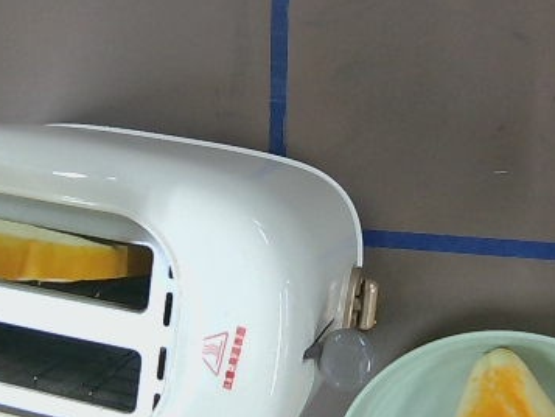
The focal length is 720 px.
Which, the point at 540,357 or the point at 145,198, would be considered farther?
the point at 540,357

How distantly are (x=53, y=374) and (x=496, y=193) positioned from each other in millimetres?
247

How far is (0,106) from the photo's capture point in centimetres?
46.4

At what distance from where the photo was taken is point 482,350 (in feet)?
1.316

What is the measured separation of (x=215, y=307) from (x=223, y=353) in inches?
0.70

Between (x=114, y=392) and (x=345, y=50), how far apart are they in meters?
0.222

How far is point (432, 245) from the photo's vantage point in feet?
1.345

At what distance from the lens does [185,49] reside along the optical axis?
16.88 inches

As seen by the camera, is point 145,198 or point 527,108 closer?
point 145,198

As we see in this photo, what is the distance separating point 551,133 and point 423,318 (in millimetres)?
126

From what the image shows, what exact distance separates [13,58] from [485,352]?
334 mm

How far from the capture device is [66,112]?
0.454 meters

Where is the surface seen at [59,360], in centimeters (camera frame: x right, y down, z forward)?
(-9.8, 6.8, 32.6)

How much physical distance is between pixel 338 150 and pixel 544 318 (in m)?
0.151

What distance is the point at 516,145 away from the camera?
1.283 feet

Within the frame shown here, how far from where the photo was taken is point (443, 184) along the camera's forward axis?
1.324 feet

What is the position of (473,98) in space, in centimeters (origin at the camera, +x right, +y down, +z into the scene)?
(10.7, -6.0, 39.3)

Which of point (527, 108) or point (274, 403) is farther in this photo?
point (527, 108)

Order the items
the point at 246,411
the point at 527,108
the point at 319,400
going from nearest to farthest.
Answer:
1. the point at 246,411
2. the point at 527,108
3. the point at 319,400

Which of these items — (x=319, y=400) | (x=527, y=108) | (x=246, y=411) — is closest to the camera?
(x=246, y=411)

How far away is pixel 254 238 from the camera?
266 mm

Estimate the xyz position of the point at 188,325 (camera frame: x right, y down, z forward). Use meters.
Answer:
(-0.033, 0.044, 0.272)

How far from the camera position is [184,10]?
0.426 metres
